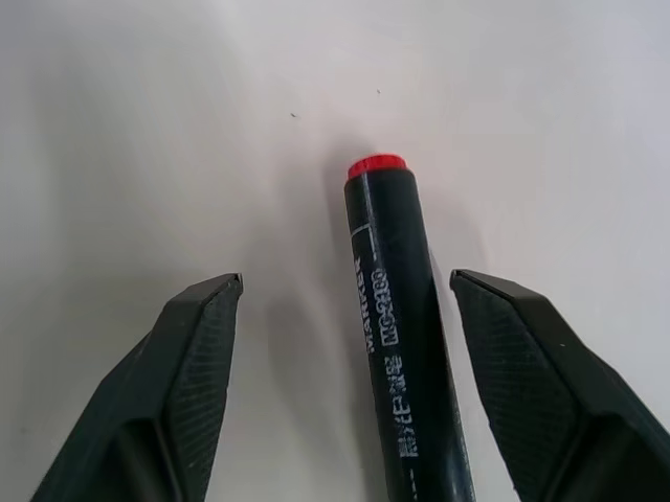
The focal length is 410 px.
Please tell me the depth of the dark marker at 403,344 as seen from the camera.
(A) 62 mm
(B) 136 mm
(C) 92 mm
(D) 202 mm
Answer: C
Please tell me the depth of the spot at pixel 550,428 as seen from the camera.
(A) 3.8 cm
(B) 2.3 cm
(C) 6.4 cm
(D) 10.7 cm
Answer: C
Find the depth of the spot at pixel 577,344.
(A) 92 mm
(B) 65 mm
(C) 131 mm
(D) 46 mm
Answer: B
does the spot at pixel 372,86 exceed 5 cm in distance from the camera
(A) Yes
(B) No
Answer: A
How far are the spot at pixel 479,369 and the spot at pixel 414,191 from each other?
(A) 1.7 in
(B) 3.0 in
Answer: A
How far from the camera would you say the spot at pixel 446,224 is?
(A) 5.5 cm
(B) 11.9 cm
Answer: B
